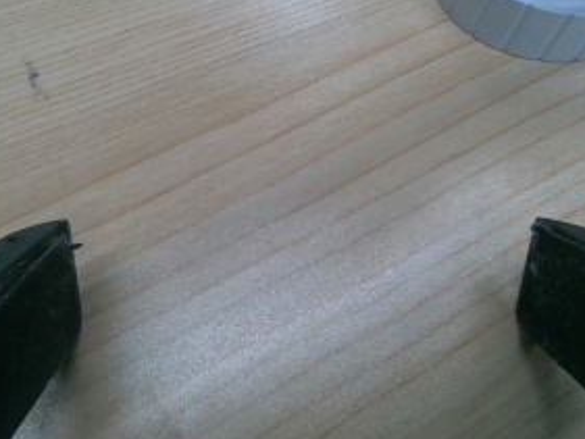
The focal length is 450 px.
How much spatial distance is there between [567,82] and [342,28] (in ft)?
0.209

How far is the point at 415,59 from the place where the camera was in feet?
0.428

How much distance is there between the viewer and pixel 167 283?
9.7cm

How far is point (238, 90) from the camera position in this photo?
4.77 inches

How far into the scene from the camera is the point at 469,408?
0.091 meters

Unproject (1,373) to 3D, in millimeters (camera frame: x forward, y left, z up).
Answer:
(59, 41, -22)

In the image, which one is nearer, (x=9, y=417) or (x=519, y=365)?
(x=9, y=417)

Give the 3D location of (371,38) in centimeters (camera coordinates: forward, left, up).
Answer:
(13.3, -2.3, 5.3)

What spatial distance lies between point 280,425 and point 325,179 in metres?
0.056

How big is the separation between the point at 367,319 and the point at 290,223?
0.027 m

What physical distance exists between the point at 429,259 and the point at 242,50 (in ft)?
0.250

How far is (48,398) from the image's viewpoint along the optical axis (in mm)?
85

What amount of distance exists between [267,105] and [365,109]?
0.085ft

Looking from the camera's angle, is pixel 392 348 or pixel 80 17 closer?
pixel 392 348

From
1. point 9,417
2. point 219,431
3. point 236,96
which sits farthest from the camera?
point 236,96

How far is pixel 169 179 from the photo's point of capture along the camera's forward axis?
0.354ft

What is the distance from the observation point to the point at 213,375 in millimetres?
90

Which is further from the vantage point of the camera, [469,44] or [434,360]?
[469,44]

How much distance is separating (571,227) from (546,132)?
0.164ft

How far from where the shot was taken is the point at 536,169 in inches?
4.61

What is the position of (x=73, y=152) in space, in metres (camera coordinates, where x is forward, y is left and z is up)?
(0.109, 0.055, 0.017)

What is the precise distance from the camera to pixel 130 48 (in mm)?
125

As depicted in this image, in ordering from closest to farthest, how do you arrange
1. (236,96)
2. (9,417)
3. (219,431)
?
(9,417), (219,431), (236,96)
